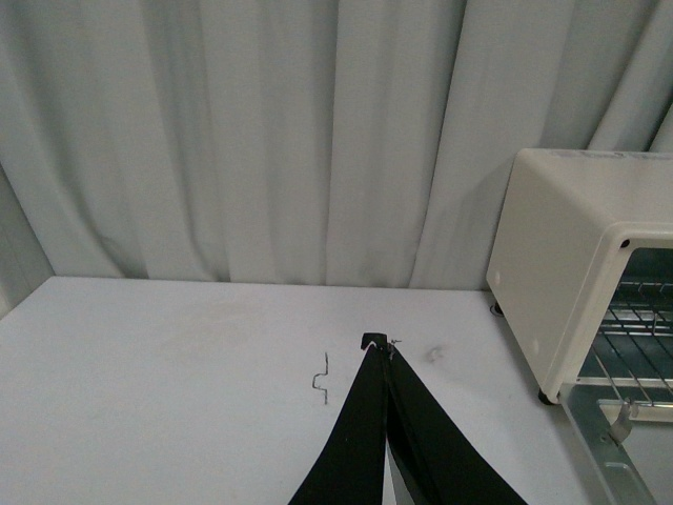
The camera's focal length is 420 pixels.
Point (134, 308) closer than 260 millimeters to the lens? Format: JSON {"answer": false}
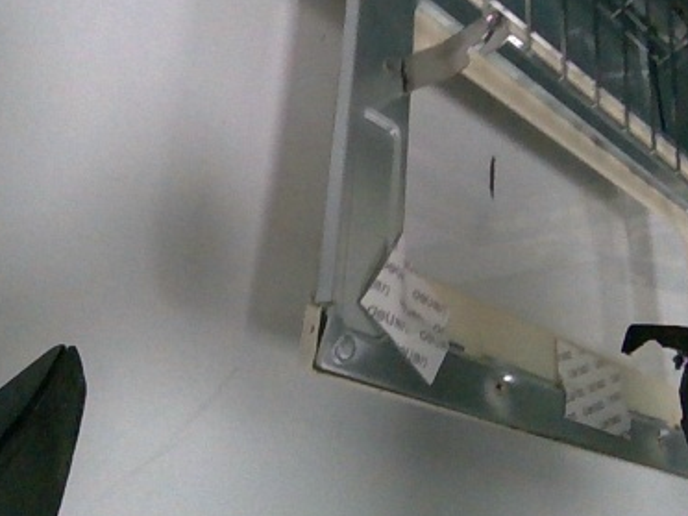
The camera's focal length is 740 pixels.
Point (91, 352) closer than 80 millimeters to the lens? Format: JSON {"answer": false}
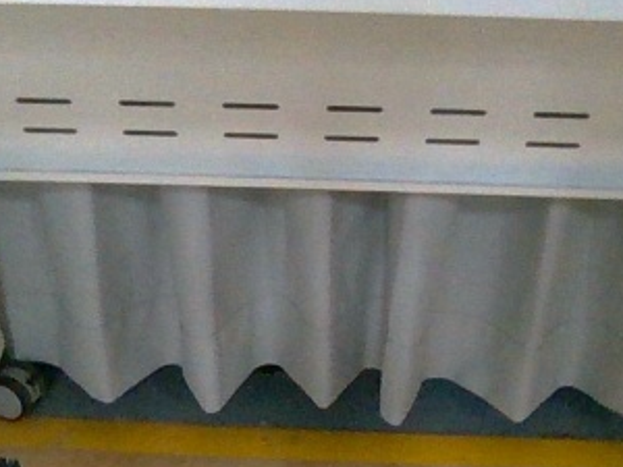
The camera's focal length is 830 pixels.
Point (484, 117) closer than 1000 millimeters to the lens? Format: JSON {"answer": true}
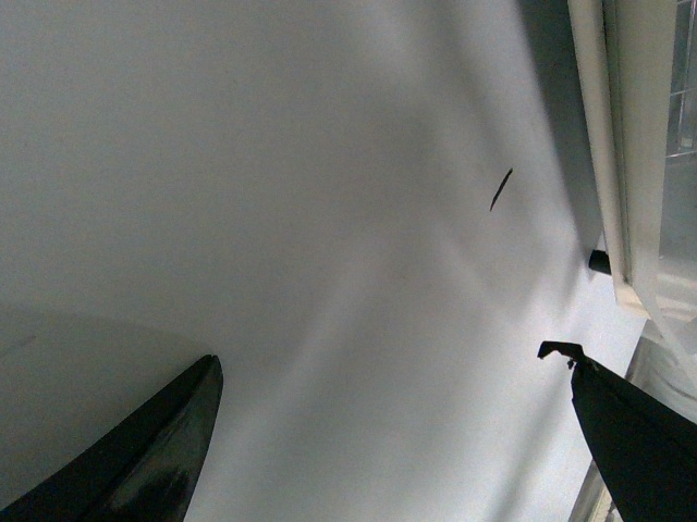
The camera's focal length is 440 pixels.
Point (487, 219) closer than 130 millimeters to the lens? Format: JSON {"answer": false}
